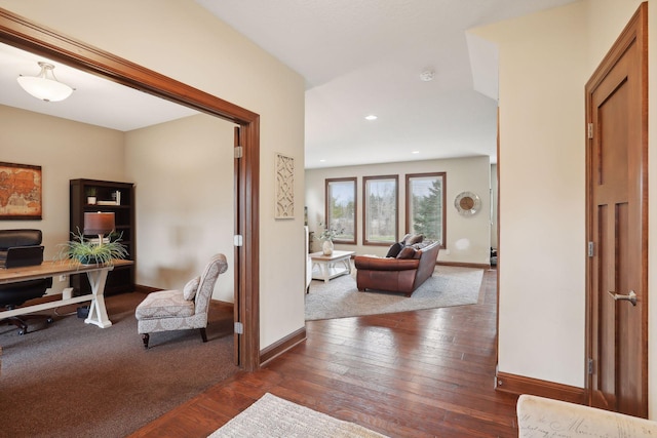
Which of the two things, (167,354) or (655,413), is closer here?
(655,413)

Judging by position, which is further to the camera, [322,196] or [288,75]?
[322,196]

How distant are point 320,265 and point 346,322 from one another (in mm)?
2610

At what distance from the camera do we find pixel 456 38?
2553mm

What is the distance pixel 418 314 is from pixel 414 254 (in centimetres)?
118

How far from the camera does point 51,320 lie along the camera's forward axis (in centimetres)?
379

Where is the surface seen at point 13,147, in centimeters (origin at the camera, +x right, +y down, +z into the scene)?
(-417, -95, 425)

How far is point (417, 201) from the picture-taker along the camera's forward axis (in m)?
8.67

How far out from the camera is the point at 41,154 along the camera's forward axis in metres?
4.51

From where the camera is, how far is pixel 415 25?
2.37m

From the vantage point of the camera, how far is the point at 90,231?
3746 millimetres

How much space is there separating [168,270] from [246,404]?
134 inches

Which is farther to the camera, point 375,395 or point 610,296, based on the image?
point 375,395

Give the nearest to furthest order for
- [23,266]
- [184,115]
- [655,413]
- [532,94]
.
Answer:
[655,413]
[532,94]
[23,266]
[184,115]

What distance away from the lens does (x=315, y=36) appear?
2.52 meters

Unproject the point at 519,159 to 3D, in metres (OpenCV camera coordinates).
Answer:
(1.36, -0.42, 2.27)

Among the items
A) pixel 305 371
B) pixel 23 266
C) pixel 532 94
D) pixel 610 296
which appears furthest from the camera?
pixel 23 266

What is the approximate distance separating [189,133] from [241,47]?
250cm

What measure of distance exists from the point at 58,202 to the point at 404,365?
5.25 m

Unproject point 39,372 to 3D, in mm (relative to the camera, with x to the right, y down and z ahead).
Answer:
(-2340, 1247, 2594)

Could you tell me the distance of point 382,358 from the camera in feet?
9.46

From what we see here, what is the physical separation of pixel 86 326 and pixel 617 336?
4.77 metres

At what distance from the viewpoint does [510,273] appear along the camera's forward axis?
91.4 inches
